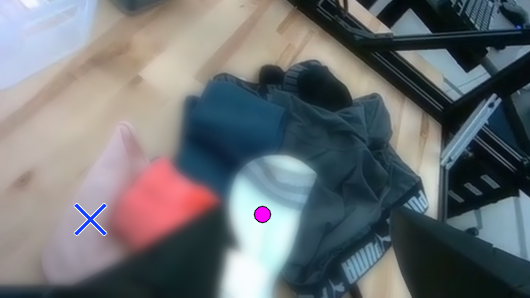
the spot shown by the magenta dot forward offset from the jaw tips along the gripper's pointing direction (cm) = 19.9
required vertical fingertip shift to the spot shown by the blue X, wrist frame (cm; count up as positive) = -7.7
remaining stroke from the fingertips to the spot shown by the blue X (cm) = 13.3
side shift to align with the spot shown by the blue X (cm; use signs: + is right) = -16.3
